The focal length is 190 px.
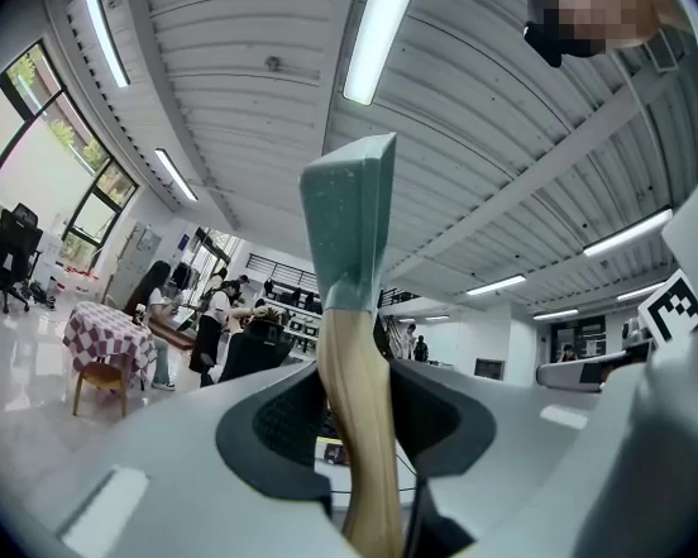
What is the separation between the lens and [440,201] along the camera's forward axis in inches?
82.39

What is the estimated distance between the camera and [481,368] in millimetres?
4203

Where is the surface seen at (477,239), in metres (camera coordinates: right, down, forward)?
(1.949, -0.584, 2.520)

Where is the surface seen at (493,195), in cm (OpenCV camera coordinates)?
(162.7, -93.0, 170.9)

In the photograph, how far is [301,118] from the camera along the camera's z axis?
147.7cm

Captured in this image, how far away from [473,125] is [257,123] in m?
2.120

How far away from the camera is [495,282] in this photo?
9.152 feet

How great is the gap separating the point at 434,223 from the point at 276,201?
250.9 cm

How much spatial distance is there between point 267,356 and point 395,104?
90.62 inches

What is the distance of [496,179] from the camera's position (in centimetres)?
151.1

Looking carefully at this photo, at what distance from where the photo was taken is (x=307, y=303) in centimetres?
370.6

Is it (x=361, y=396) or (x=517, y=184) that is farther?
(x=517, y=184)

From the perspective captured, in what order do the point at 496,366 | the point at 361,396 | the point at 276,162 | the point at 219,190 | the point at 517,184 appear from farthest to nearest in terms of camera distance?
the point at 496,366
the point at 219,190
the point at 276,162
the point at 517,184
the point at 361,396

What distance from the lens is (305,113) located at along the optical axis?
1419 millimetres

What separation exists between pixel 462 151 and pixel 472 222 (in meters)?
0.966

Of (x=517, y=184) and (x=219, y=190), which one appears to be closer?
(x=517, y=184)

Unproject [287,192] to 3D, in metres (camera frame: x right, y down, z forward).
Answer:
(-0.926, -1.280, 2.633)

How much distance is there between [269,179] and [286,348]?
2.266 metres

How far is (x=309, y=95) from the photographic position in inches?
48.98

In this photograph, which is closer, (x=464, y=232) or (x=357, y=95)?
(x=357, y=95)

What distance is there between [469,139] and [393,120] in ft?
2.296

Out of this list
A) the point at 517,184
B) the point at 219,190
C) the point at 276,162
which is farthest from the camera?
the point at 219,190

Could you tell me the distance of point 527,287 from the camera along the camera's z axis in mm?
3264
